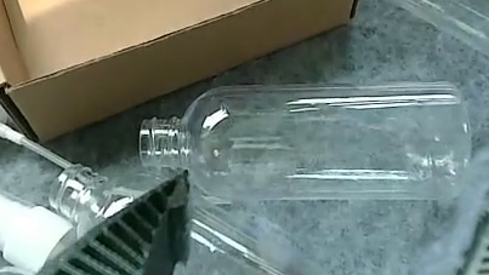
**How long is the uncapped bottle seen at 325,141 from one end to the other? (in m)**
Around 0.131 m.

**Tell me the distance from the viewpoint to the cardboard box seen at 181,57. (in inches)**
Around 8.5 in.

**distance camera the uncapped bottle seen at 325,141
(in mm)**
Around 220 mm.

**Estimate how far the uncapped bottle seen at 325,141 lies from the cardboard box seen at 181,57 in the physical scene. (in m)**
Around 0.067 m.

